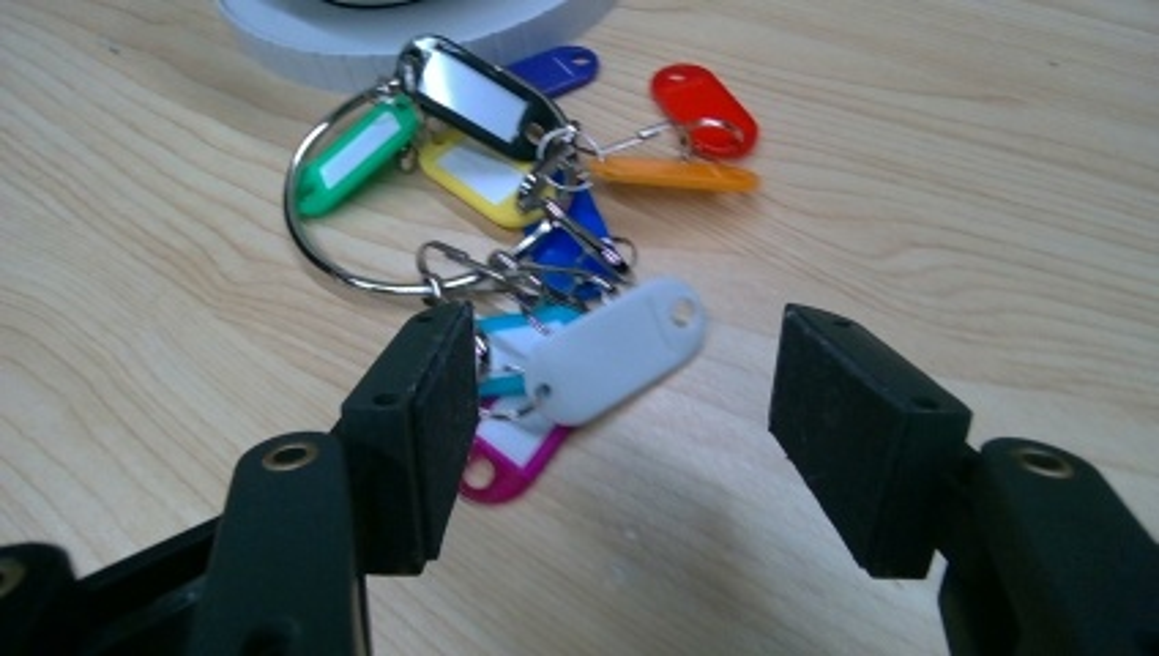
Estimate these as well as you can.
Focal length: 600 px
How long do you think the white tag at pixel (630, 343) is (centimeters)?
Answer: 4.7 cm
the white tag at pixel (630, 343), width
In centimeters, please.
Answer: 2.2 cm
